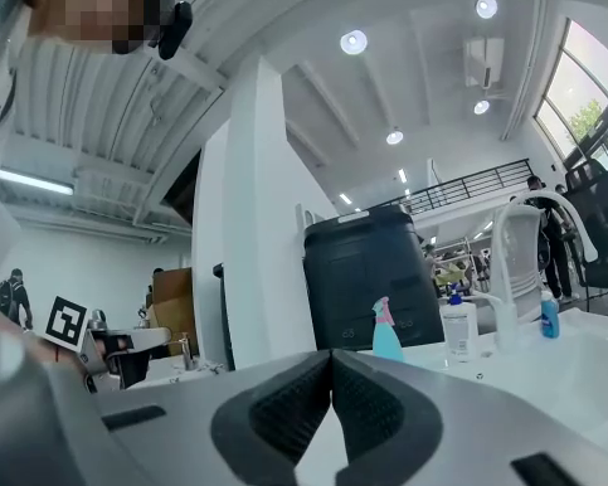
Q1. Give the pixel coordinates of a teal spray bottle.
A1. (385, 331)

